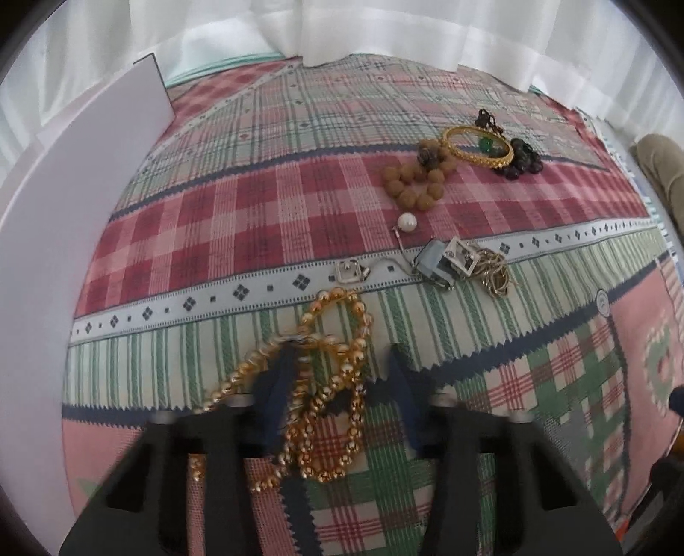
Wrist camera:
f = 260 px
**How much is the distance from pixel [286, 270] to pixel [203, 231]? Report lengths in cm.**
6.6 cm.

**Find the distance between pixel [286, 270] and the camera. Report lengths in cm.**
13.9 cm.

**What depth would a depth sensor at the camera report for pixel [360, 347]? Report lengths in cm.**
11.9 cm.

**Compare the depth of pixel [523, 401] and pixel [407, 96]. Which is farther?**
Pixel [407, 96].

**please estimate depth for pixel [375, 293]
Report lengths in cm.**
13.5 cm.

